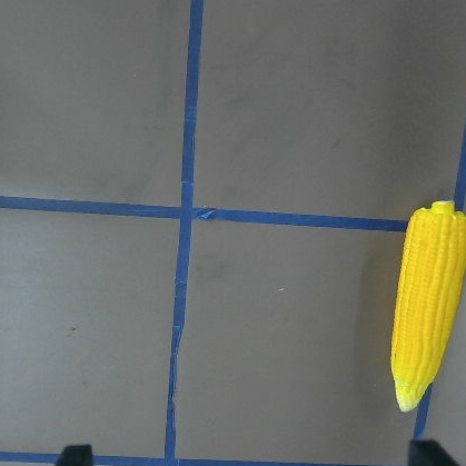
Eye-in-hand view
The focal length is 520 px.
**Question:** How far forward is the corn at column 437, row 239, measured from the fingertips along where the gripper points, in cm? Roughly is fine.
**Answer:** Approximately 26 cm.

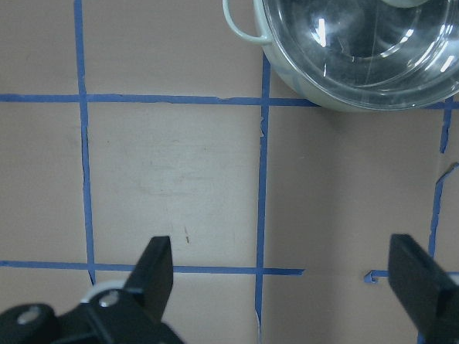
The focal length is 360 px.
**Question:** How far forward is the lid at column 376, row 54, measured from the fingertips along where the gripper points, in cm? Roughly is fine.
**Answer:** Approximately 27 cm.

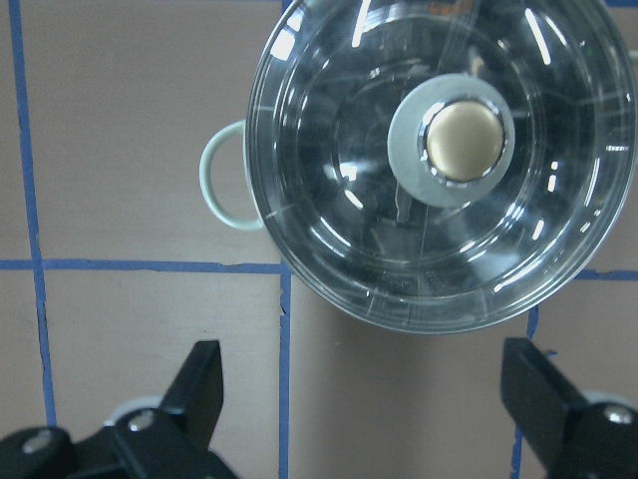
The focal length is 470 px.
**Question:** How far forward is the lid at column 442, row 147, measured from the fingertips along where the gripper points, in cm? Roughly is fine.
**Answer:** Approximately 9 cm.

